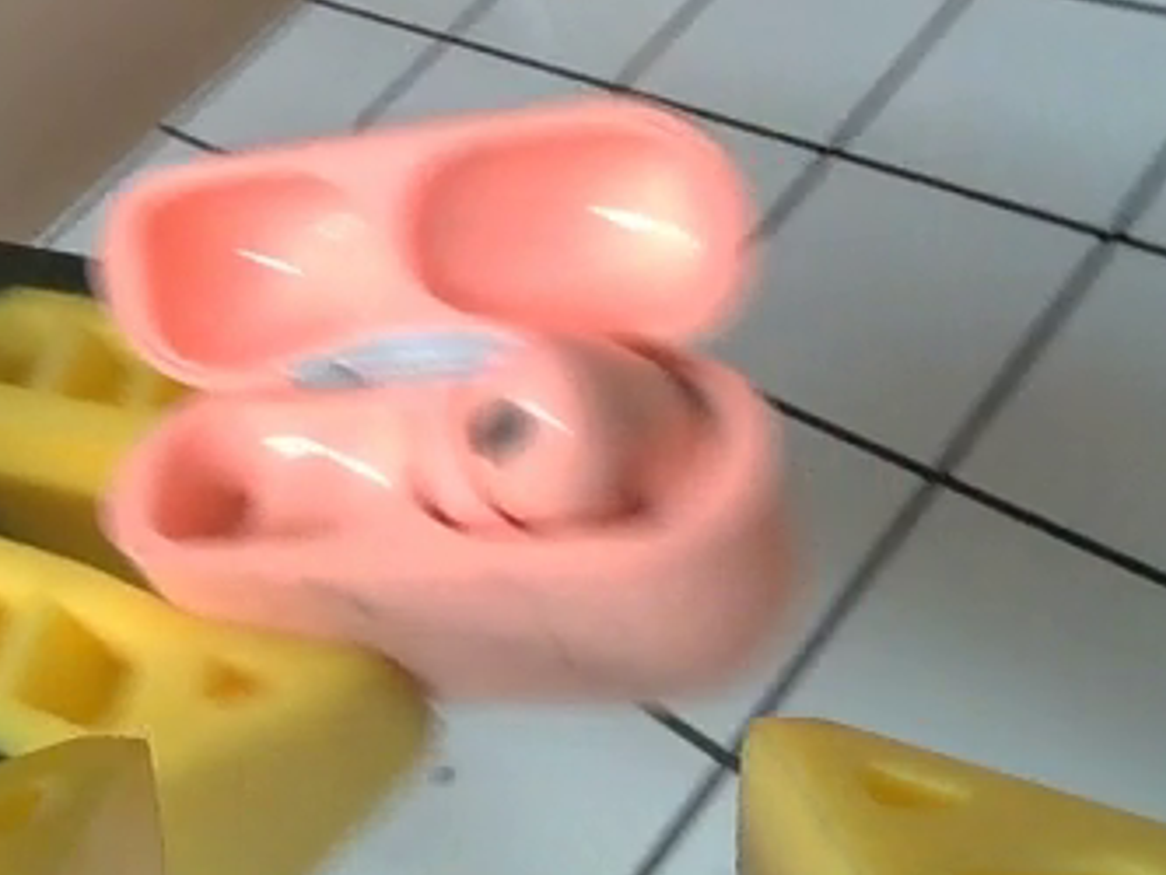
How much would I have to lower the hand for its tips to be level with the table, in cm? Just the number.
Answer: 26.1
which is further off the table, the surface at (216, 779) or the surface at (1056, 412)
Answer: surface at (216, 779)
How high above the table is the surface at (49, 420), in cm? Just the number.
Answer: 25.6
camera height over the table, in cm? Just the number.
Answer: 34.6
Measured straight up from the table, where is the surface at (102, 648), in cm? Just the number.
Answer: 25.1
